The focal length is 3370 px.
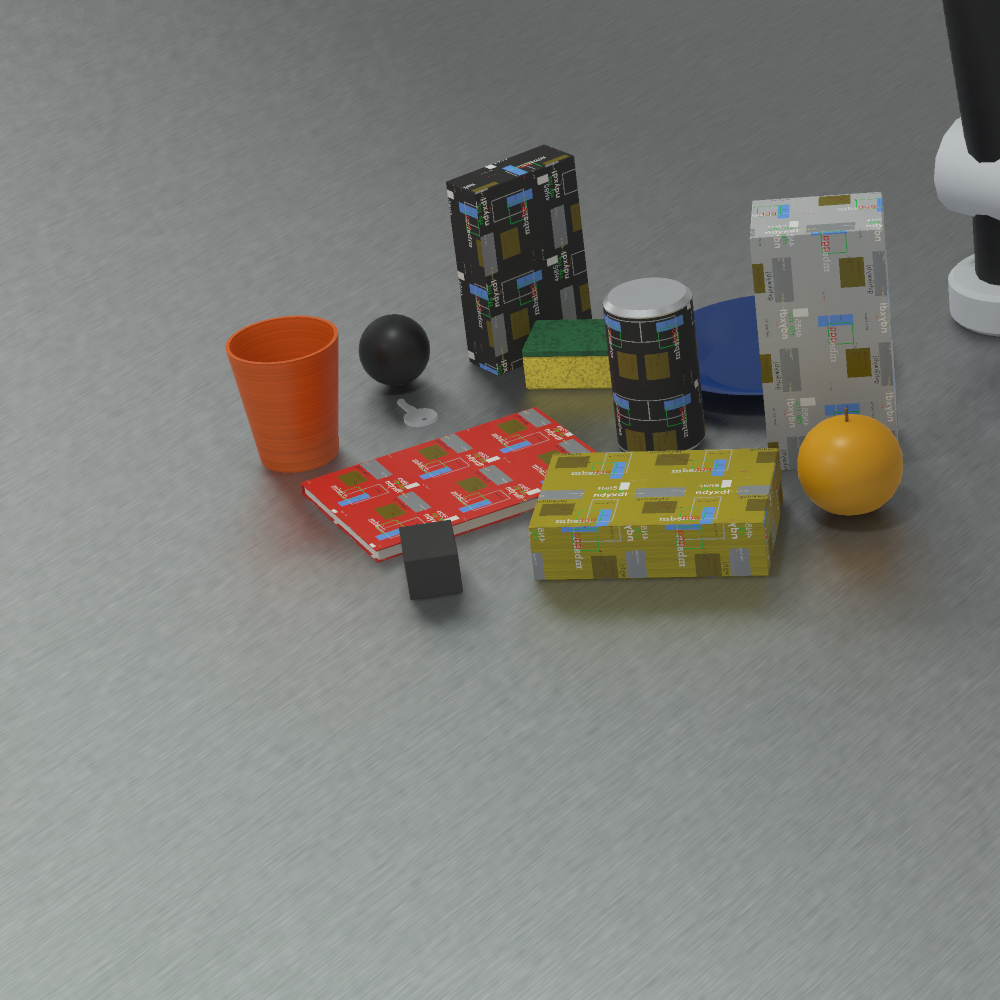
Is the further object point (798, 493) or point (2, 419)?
point (2, 419)

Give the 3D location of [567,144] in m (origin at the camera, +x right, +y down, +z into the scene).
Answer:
(0.062, -0.327, 3.096)

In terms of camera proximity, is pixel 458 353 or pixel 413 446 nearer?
pixel 413 446

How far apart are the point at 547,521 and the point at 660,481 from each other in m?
0.092

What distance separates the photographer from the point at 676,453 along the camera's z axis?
2.412 m

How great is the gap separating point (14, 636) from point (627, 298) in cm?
50.9

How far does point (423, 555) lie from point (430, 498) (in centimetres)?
13.0

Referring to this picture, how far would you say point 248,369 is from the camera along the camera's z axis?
8.231ft

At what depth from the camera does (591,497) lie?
236.6 centimetres

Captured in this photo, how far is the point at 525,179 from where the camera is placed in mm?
2619

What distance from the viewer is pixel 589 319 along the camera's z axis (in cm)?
265.7

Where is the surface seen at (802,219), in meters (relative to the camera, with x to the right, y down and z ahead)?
(0.215, -0.200, 2.397)

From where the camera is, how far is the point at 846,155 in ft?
9.822

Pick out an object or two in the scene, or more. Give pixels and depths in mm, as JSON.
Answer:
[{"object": "box", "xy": [822, 314], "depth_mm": 2401}, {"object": "sponge", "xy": [567, 355], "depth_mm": 2613}]

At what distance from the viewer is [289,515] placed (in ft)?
8.170

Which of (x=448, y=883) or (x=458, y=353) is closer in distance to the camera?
(x=448, y=883)

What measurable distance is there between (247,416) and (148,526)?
120 millimetres

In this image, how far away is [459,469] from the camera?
8.212ft
